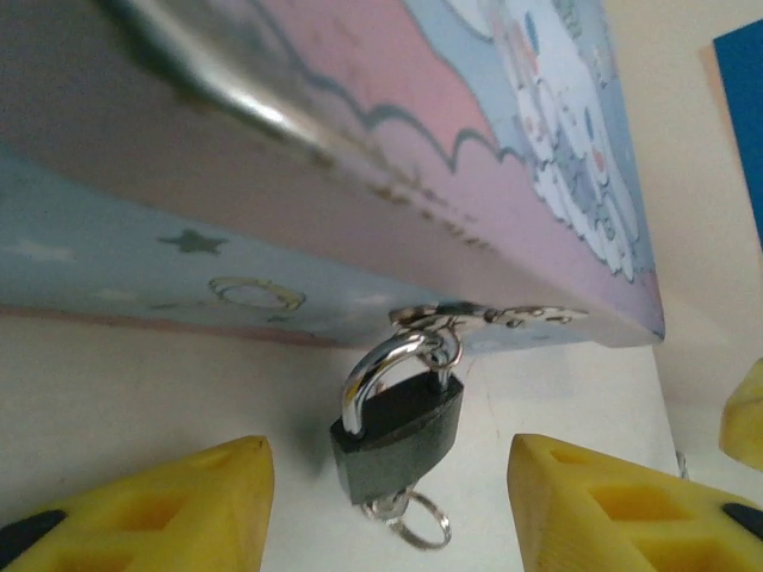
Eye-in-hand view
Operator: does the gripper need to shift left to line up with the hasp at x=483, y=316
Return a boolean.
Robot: False
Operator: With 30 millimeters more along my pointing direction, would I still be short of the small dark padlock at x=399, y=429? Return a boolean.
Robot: False
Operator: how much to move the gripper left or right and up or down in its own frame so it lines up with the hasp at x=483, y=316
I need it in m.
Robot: 0.019 meters to the right / 0.026 meters up
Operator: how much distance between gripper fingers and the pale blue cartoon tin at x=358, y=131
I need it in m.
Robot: About 0.072 meters
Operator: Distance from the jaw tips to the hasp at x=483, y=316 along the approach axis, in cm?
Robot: About 1.3 centimeters
